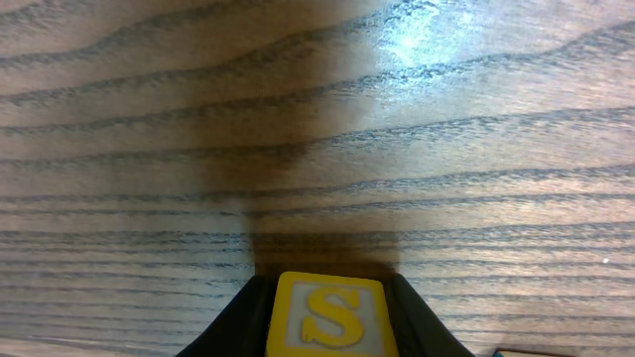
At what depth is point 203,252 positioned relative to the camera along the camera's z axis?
0.09 metres

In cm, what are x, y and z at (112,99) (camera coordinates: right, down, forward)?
(-5.0, -1.9, 7.7)

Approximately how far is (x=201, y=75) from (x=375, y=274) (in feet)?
0.24

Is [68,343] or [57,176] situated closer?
[57,176]

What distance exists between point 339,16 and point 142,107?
52 mm

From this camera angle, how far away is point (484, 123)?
3.18 inches

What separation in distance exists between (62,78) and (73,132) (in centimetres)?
1.3

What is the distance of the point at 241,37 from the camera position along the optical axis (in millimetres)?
73

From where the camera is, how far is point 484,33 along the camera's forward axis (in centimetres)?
7.3

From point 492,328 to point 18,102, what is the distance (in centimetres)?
14.9

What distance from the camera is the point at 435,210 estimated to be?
0.293 ft

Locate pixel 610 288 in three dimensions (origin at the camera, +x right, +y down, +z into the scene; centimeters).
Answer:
(9.2, 3.4, 10.0)

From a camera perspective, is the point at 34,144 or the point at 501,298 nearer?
the point at 34,144

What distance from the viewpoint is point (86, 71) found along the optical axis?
0.07 meters

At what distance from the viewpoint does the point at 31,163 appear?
82 mm

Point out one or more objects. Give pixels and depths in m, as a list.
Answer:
- cube (330, 316): 0.075 m

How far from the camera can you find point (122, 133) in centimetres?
8.0
